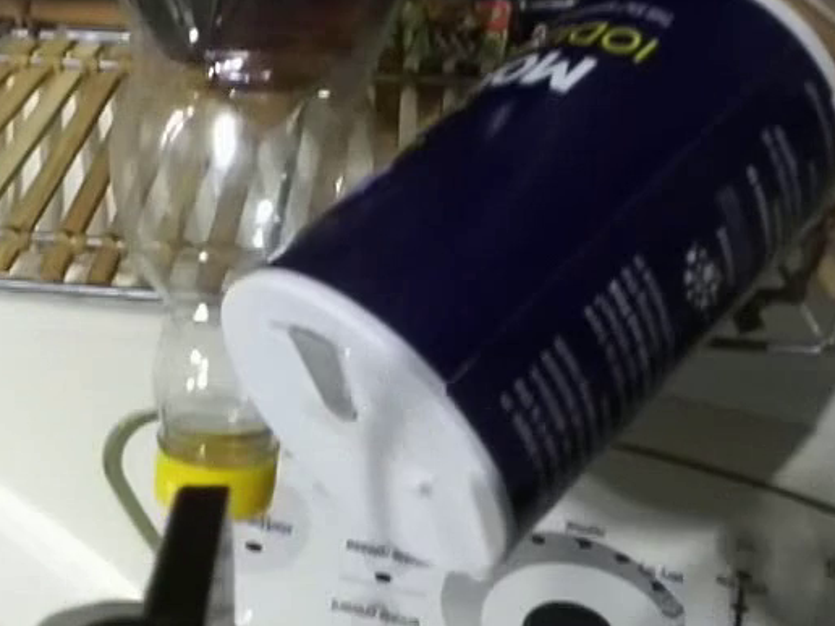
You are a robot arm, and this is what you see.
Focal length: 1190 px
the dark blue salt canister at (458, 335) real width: 7.7 centimetres
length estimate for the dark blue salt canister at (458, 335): 16.0 centimetres
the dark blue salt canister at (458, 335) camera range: 23.9 centimetres
